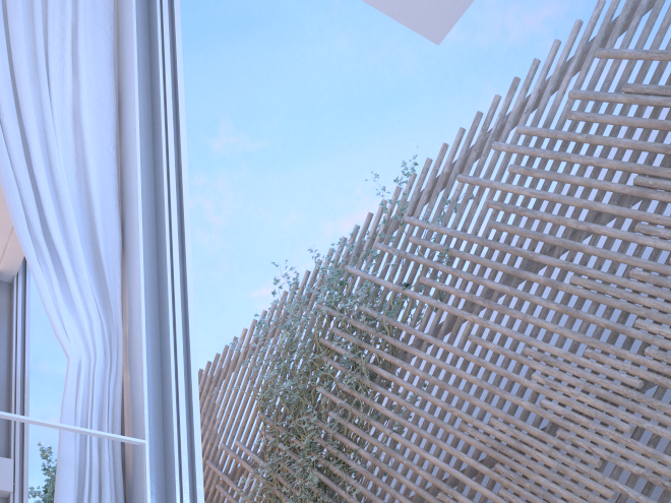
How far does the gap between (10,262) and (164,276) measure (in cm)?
218

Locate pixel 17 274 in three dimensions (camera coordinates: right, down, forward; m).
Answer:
(-1.59, 0.11, 4.52)

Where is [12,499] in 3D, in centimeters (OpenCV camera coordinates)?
(-148, 105, 373)

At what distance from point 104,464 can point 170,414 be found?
0.23 metres

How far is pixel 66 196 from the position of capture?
2.61 m

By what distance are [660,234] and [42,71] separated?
2.16m

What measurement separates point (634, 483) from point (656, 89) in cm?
149

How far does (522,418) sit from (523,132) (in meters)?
1.27

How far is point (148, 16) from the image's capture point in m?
3.20

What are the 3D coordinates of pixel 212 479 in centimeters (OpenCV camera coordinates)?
(-84, 144, 564)

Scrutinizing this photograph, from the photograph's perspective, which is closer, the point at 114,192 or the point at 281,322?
the point at 114,192

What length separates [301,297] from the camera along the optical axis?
5.29 meters

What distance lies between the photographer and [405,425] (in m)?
4.09

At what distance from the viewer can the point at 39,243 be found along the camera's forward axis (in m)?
2.47

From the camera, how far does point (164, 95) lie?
2947 millimetres

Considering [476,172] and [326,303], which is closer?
[476,172]

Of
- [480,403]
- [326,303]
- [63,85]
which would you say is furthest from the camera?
[326,303]

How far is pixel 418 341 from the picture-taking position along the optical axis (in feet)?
14.3

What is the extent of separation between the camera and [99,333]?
2412 mm

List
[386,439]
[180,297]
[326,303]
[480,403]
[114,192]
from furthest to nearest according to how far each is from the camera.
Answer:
[326,303]
[386,439]
[480,403]
[114,192]
[180,297]

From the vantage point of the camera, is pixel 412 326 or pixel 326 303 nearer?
pixel 412 326

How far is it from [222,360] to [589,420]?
10.2 ft

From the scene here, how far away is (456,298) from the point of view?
4.24 m
